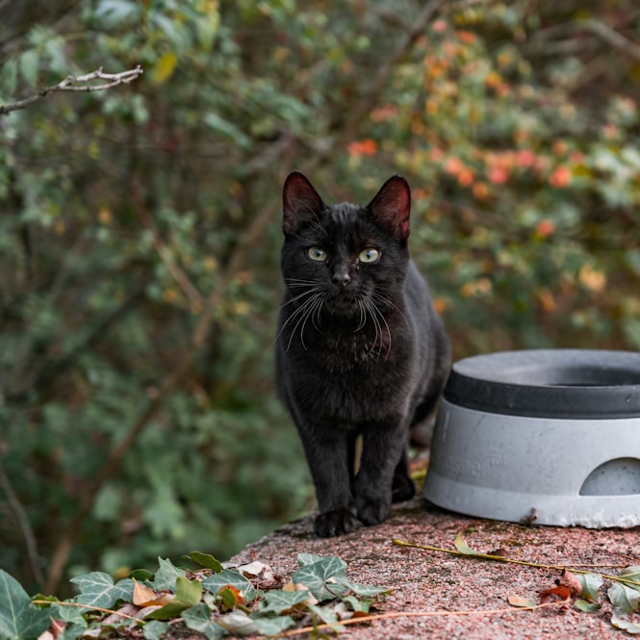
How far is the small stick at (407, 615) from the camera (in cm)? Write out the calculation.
Endpoints: (289, 630), (569, 602)
True span ≈ 18.3 cm
Span in the image = √((569 − 289)² + (630 − 602)²) = 281 px
Focal length ≈ 1480 px
Depth = focal length × true span / span in the image = 1480 × 18.3 / 281 = 96.4 cm
